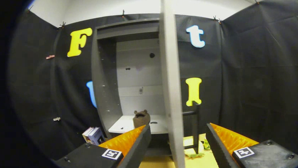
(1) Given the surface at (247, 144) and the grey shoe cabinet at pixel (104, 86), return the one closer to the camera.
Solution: The surface at (247, 144).
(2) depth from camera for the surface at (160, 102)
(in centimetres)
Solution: 79cm.
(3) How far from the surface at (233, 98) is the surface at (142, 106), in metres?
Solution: 0.85m.
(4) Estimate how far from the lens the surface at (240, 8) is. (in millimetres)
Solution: 916mm.
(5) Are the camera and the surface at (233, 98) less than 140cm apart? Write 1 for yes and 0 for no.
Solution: 1
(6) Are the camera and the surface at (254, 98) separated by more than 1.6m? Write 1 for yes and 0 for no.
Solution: 0
